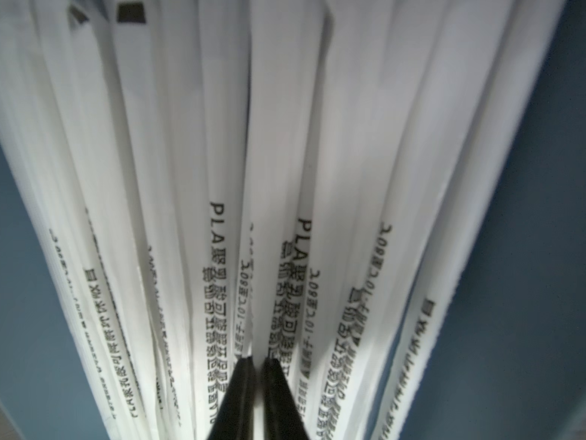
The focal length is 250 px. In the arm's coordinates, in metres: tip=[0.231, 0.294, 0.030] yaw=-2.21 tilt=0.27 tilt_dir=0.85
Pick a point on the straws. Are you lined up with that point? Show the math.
Straws: at (282, 155)
Going straight down, the gripper lands at: (268, 369)
Offset right in the image ~ 0.002 m
Offset up in the image ~ 0.073 m
Image right, in the arm's axes = (cos(yaw), sin(yaw)) = (cos(-2.21), sin(-2.21)) = (-0.597, -0.803)
Image up, in the arm's axes = (-sin(yaw), cos(yaw)) = (0.803, -0.597)
Move = offset right * image right + offset up * image up = 0.002 * (-0.597, -0.803) + 0.073 * (0.803, -0.597) = (0.057, -0.045) m
Target = tip + move = (0.231, 0.294) + (0.057, -0.045) = (0.288, 0.249) m
Length of the move = sqrt(0.057**2 + (-0.045)**2) = 0.073 m
Lined up (within 0.02 m)? 0.073 >= 0.02, so no
